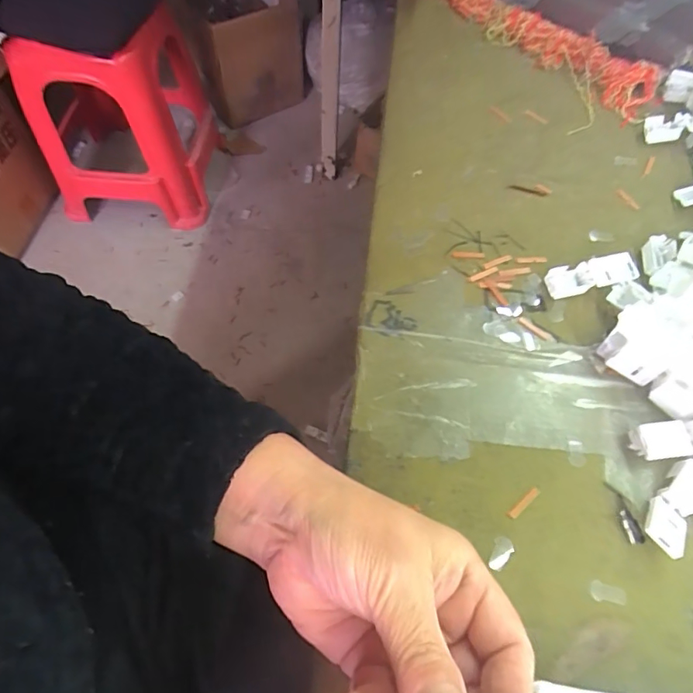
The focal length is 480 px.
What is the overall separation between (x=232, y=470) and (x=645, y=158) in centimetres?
40.1

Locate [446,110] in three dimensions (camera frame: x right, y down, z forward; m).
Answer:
(0.087, -0.204, 0.417)

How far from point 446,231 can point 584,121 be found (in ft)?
0.595

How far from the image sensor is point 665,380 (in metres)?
0.280

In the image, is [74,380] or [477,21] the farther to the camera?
[477,21]

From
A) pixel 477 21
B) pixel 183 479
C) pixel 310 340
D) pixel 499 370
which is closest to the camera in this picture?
pixel 183 479

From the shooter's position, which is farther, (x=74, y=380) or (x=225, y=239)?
(x=225, y=239)

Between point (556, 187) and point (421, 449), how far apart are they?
23.8cm

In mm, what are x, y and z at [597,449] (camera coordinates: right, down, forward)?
(143, 59, 276)

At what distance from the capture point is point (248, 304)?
121.8 centimetres

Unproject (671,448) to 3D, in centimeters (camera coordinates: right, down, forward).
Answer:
(17.8, 5.6, 26.5)

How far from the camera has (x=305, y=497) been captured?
0.697ft

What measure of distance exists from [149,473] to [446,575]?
5.89 inches

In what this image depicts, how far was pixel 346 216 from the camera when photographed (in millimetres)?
1333

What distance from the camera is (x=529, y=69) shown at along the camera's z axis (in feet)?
1.465

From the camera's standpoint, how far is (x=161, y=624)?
301mm

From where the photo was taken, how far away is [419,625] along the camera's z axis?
0.171 m

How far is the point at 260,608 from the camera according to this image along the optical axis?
0.314 m

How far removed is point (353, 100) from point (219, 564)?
1.504 metres

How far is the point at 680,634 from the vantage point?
0.232 metres

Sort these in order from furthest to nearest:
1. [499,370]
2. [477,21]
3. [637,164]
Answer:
[477,21]
[637,164]
[499,370]

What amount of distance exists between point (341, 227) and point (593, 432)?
1110mm

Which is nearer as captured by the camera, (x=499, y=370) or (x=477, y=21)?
(x=499, y=370)
